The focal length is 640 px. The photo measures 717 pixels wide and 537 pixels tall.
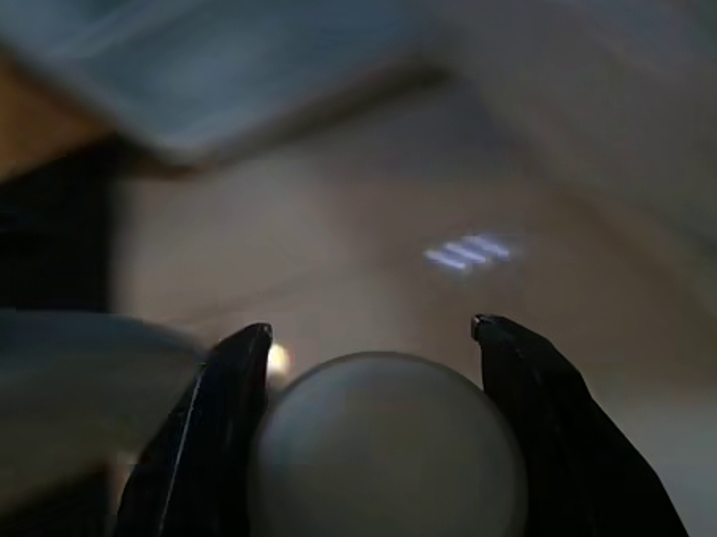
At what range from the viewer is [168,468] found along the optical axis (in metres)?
0.073

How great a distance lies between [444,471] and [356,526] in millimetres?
13

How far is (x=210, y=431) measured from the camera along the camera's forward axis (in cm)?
7.9

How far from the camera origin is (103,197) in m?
0.851

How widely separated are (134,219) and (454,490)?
2.799ft

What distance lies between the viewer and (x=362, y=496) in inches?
3.11

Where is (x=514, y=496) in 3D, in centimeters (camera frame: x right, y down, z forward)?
(1.9, 2.8, 8.1)

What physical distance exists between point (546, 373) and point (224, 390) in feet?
0.139

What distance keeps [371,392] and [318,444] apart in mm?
10

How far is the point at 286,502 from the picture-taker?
7.9 cm

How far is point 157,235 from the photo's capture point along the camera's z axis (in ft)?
2.777

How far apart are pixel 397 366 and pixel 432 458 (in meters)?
0.014

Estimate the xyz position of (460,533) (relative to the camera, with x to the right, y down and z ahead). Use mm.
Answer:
(12, 30, 77)

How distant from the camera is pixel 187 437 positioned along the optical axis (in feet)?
0.252

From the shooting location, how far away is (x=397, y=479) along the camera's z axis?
0.265ft

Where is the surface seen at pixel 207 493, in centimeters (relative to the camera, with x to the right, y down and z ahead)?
(-1.7, 2.5, 7.2)

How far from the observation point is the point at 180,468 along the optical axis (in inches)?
2.88
